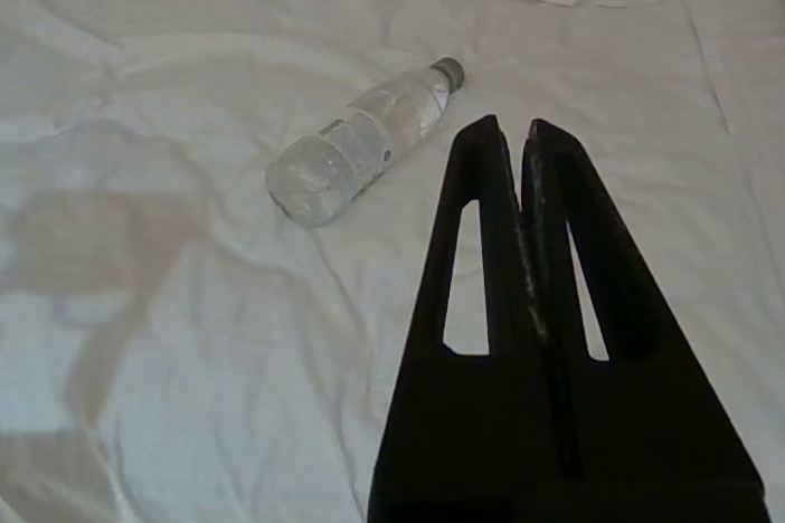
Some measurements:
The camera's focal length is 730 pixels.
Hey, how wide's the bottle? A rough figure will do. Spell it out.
Two inches
